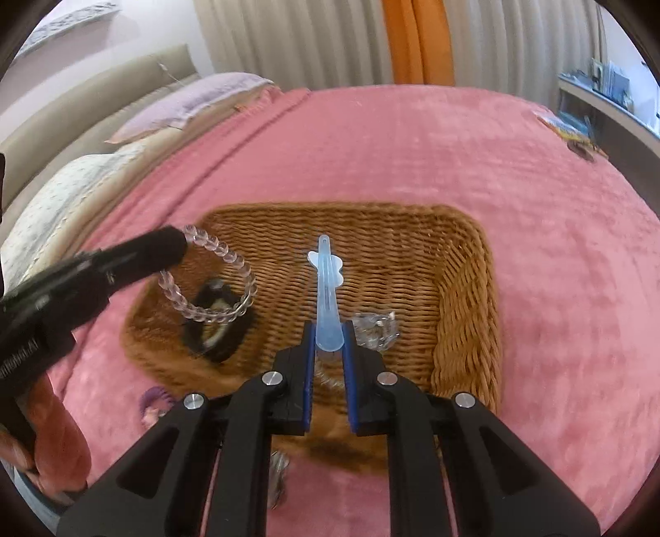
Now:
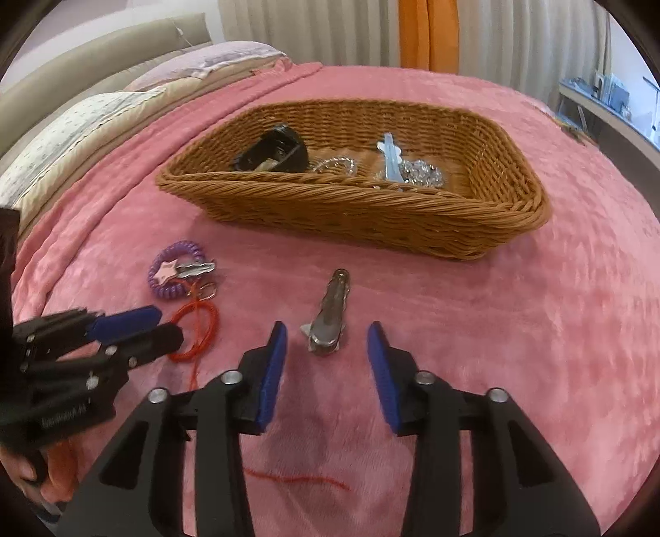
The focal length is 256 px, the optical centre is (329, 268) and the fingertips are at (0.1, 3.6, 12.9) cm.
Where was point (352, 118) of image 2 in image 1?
[306, 229]
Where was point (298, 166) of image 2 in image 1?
[235, 338]
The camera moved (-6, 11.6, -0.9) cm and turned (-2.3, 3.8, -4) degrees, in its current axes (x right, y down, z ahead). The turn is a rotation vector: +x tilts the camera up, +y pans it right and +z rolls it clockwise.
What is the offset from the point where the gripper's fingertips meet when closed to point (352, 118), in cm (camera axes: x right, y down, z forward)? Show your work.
Match in image 1: (306, 229)
Lens distortion: too large to triangulate
Estimated depth: about 24.5 cm
Right of the camera: about 2.6 cm
Down from the camera: about -16.5 cm
From the fingertips = (right, down, depth) - fingertips = (2.6, -16.5, 24.5) - (0.1, 3.6, 12.9) = (2.5, -20.1, 11.6) cm
Between the fingers? no
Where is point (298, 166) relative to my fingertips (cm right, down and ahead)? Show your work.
Match in image 1: (235, 338)
Lens distortion: small
Without the rotation = (235, 338) rotated by (2.3, -3.8, 4) degrees = (212, 321)
Shift in y = 321 - 166 = 155 px
Pixels from centre = 321 - 268 = 53 px
Depth = (focal length * move down - pixels from centre * move ahead) / shift = (256 * 11.6 - 53 * (-0.9)) / 155 = (2969.6 - (-47.7)) / 155 = 3017.3 / 155 = 19.5 cm
Right of the camera: about -2.5 cm
Down from the camera: about -8.3 cm
From the fingertips = (right, down, depth) - fingertips = (-2.5, -8.3, 19.5) - (0.1, 3.6, 12.9) = (-2.6, -11.9, 6.6) cm
Between the fingers? no
